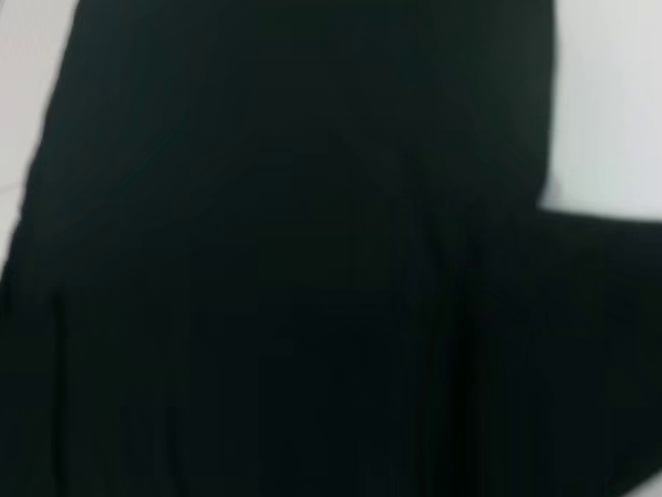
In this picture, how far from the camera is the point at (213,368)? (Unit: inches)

~15.7 in

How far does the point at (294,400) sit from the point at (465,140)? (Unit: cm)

~16.5 cm

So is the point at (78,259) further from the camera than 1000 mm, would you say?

nope

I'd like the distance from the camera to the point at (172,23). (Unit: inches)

~23.3 in

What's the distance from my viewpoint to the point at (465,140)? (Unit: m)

~0.343 m

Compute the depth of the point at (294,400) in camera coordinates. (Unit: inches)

~13.8 in

